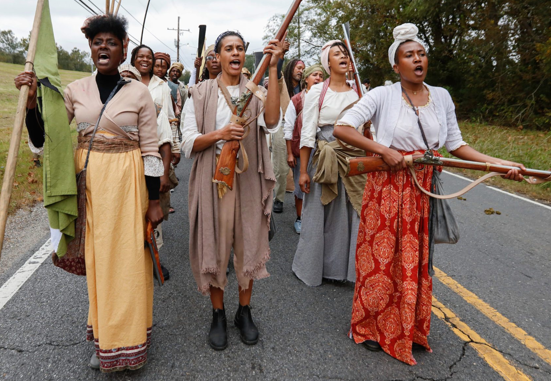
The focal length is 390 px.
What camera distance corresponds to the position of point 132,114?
2292mm

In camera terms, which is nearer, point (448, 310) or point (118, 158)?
point (118, 158)

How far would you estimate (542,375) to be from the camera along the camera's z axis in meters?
2.42

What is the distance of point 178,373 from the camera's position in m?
2.41

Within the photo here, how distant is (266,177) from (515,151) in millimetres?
9515

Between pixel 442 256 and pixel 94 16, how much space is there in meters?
4.02

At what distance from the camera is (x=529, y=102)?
15.2 meters

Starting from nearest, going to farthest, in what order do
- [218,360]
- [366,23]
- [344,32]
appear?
[218,360]
[344,32]
[366,23]

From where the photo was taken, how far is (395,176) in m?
2.57

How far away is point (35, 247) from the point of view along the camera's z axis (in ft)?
14.6

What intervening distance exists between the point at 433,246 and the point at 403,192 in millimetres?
447

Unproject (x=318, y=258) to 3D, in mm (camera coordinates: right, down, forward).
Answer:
(404, 632, 3654)

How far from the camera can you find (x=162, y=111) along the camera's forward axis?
152 inches

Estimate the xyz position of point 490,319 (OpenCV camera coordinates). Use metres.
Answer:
(1.67, 1.00, 3.05)

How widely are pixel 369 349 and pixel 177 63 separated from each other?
239 inches

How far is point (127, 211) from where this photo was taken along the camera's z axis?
2281 mm

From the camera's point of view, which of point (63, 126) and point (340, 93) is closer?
point (63, 126)

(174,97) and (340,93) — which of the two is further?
(174,97)

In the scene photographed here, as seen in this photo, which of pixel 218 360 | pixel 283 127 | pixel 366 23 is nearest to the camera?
pixel 218 360

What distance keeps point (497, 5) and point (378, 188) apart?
57.1 ft

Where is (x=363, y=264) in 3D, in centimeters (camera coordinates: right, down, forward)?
(62, 52, 274)

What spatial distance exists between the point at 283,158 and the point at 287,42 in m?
2.69

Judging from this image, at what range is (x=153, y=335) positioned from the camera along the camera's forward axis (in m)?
2.81
